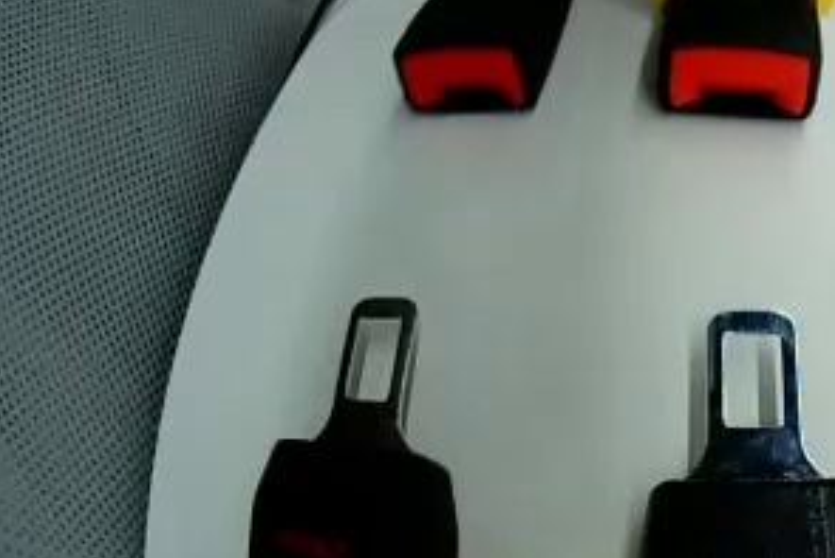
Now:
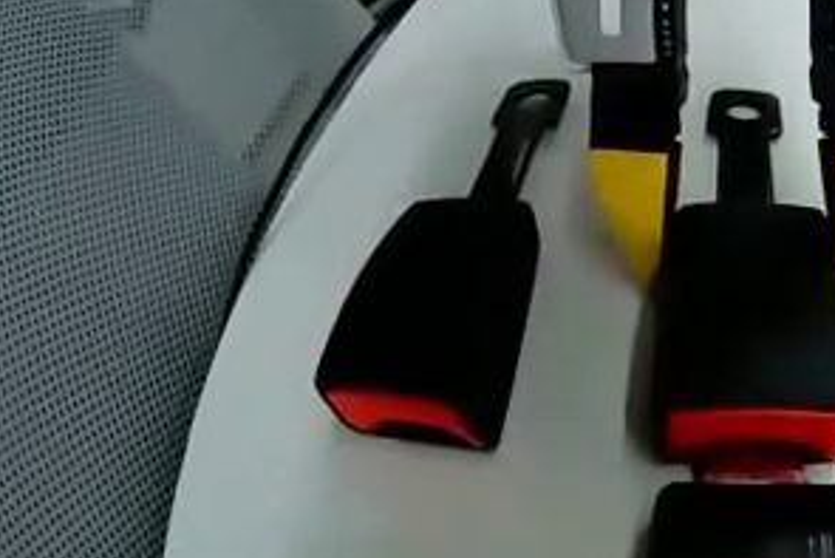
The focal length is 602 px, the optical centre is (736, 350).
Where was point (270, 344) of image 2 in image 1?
[332, 81]
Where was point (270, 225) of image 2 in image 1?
[329, 10]
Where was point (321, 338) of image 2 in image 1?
[380, 69]
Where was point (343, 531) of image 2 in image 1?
[392, 189]
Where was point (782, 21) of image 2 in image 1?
out of view
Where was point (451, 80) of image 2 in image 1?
out of view
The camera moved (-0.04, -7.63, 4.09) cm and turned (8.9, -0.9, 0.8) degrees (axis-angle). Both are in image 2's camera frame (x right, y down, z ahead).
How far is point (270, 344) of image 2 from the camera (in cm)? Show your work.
Match in image 1: (332, 81)
Lens distortion: too large to triangulate
Depth ≈ 16.8 cm
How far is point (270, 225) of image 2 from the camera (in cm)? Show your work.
Match in image 1: (329, 10)
Lens distortion: too large to triangulate
Depth ≈ 19.6 cm
